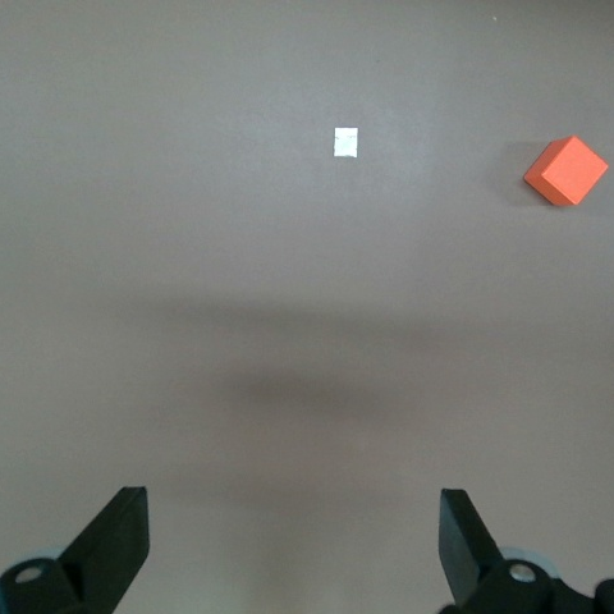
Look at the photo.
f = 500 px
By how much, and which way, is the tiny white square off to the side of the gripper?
3.0 cm right
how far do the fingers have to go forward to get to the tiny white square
~38.0 cm
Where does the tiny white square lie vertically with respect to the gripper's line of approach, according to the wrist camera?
21.5 cm up
